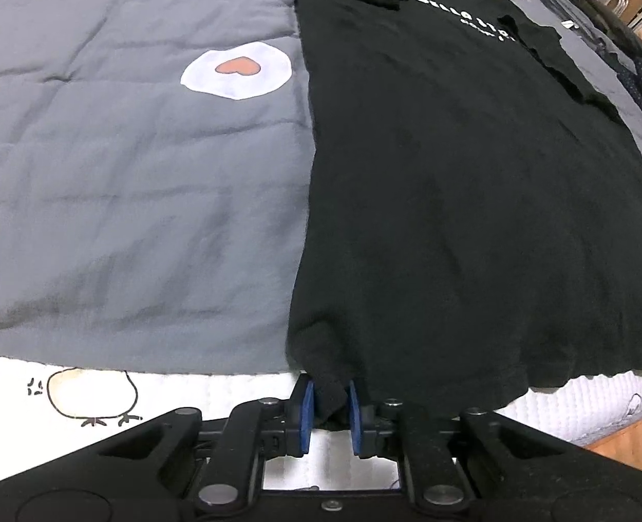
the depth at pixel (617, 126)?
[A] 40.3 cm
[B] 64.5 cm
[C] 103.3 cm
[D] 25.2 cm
[A]
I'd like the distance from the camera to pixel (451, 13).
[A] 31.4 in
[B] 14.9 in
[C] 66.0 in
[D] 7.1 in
[B]
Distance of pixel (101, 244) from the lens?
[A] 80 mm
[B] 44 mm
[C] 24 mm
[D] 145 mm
[D]
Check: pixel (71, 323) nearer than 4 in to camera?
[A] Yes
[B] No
[B]
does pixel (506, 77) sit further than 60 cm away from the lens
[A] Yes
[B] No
[B]
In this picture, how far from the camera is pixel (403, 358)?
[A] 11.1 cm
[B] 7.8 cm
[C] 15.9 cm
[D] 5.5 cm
[C]
